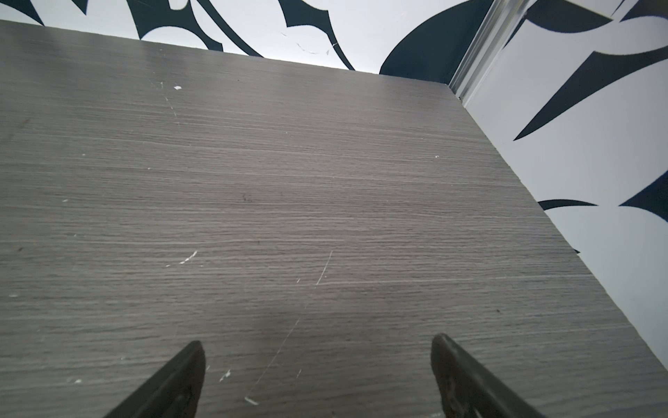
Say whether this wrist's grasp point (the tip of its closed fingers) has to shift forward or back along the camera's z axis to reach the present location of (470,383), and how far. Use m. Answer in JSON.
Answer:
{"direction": "back", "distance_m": 0.023}

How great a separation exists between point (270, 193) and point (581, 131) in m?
0.34

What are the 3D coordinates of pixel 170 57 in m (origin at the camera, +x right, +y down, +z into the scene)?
(-0.214, -0.193, 0.323)

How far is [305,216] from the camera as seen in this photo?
0.621ft

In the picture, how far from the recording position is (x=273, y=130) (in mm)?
252

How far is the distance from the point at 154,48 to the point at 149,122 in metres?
0.18

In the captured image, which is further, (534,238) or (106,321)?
(534,238)

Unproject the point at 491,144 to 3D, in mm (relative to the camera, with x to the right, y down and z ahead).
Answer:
(229, -80, 322)

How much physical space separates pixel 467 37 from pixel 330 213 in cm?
39.7

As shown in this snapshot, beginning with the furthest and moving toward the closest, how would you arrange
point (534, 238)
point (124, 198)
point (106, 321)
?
point (534, 238) → point (124, 198) → point (106, 321)

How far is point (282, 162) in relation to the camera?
0.22 metres

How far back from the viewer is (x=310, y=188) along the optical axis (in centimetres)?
20.8

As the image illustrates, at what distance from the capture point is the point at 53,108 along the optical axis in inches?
8.64

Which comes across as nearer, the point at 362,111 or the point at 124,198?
the point at 124,198

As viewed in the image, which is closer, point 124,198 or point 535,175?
point 124,198

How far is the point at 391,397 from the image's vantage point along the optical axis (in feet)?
0.41

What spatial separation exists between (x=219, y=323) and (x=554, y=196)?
37.8 centimetres

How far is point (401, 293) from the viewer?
0.540ft

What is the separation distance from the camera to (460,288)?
17.6cm

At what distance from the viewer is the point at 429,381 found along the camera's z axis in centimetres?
13.4

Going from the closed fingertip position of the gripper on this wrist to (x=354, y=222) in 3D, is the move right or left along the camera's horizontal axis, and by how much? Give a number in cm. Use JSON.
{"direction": "right", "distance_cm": 2.5}

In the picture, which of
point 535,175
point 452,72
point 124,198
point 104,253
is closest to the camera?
point 104,253

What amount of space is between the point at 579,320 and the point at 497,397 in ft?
0.64

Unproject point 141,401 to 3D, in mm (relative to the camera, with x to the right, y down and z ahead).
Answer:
(-46, 45, 58)

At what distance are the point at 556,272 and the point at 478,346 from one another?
0.12 meters

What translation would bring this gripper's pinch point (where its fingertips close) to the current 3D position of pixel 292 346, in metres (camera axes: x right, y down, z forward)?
(-0.018, 0.024, 0.039)

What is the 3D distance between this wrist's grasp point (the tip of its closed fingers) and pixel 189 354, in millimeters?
47
